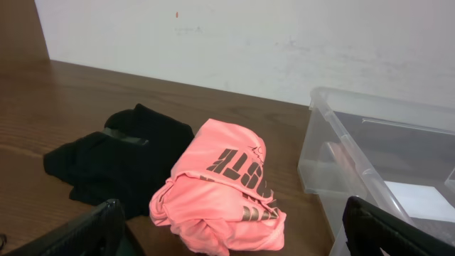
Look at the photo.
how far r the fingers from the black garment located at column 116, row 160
Close to 21.7 centimetres.
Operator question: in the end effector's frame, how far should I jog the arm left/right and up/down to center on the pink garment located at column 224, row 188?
Aligning the claw with the pink garment located at column 224, row 188 in the end effector's frame takes 0.5 centimetres left and 10.3 centimetres down.
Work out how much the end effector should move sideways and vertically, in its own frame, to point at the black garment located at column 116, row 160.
It's 13.1 centimetres left and 8.0 centimetres down in the gripper's frame.
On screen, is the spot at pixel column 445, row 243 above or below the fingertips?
In the 2D image, the spot at pixel column 445, row 243 is below the fingertips.
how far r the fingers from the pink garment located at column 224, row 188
Close to 16.9 centimetres.
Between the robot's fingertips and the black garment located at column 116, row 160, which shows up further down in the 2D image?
In the 2D image, the robot's fingertips appear further down.
